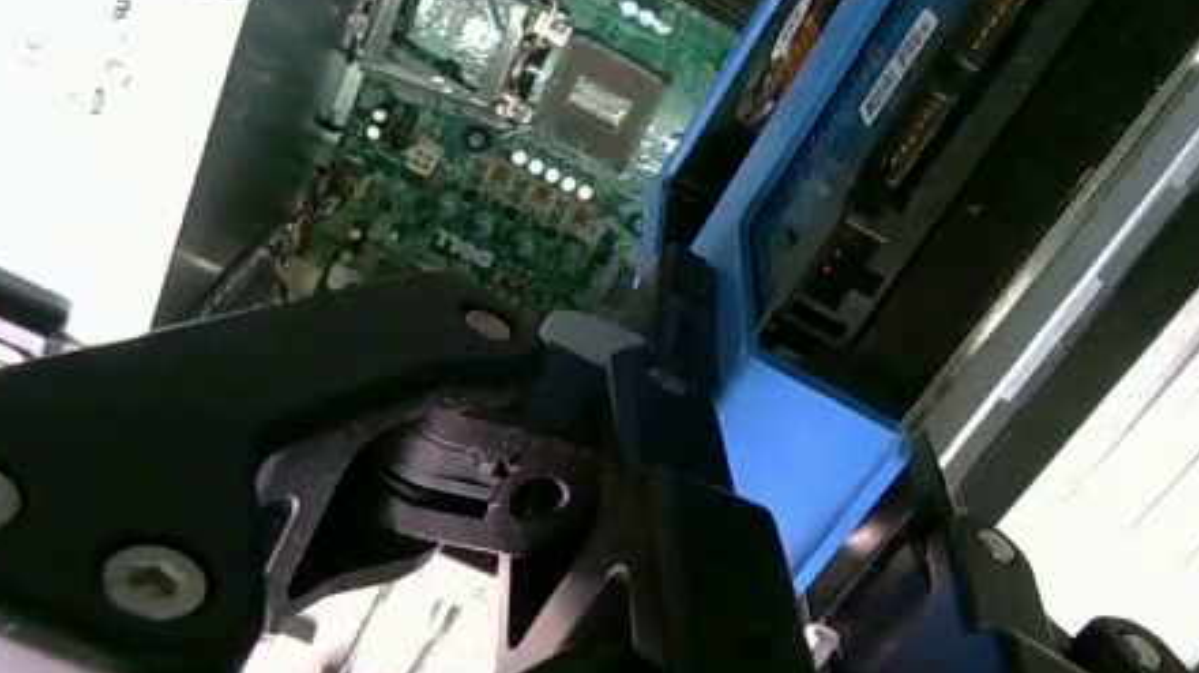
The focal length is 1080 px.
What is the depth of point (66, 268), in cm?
31.6
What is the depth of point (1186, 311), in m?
0.49
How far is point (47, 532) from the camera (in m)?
0.07
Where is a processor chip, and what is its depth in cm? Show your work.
Pixel: (600, 102)
Endpoints: (550, 79), (648, 128)
Size in pixels = √((648 − 550)² + (128 − 79)²) = 110 px
Real size ≈ 4.2 cm
Depth = focal length × real size / size in pixels = 1080 × 4.2 / 110 = 41.2 cm
